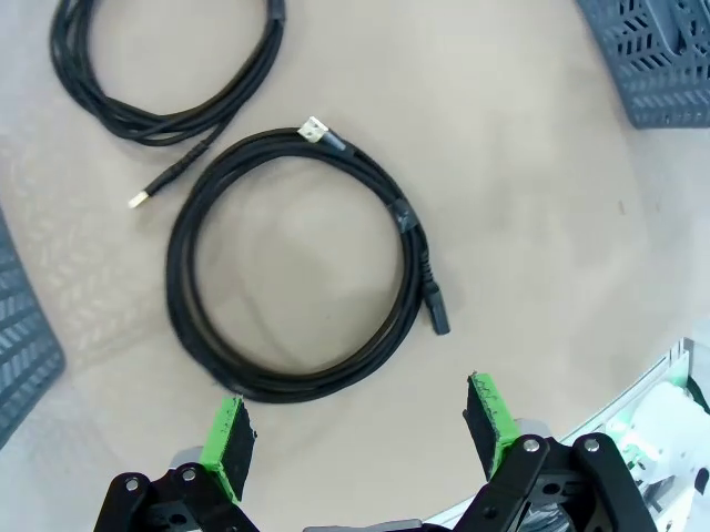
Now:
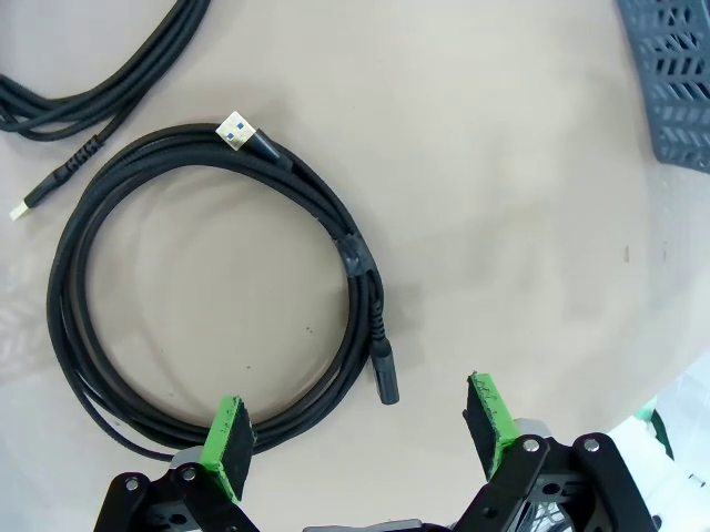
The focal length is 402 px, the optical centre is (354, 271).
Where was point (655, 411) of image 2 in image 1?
[689, 378]
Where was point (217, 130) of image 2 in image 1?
[299, 130]
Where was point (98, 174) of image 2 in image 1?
[206, 169]
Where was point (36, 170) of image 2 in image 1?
[147, 171]
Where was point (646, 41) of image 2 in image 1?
[606, 32]
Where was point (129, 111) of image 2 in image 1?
[227, 122]
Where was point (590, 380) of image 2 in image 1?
[611, 323]
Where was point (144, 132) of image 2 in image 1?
[242, 136]
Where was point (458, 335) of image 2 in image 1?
[491, 280]
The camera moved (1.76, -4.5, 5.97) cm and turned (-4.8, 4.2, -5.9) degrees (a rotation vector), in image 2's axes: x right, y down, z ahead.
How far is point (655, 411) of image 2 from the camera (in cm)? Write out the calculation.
Match in image 1: (689, 378)
Lens distortion: too large to triangulate
Depth by eye: about 59.1 cm
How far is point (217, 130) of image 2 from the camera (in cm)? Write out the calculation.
Match in image 1: (299, 130)
Lens distortion: too large to triangulate
Depth by eye: about 15.0 cm
